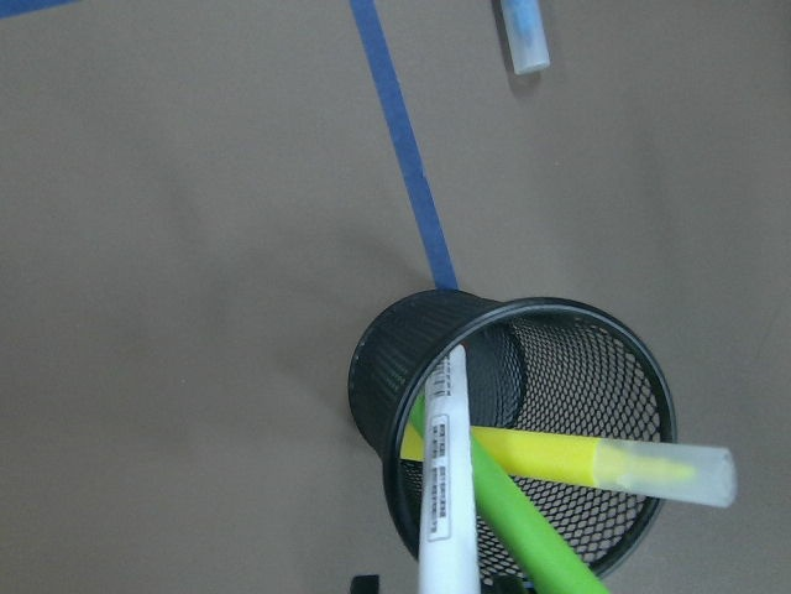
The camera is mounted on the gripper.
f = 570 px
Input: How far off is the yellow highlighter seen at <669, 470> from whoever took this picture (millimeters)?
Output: 160 millimeters
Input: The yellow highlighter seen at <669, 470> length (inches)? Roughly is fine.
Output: 3 inches
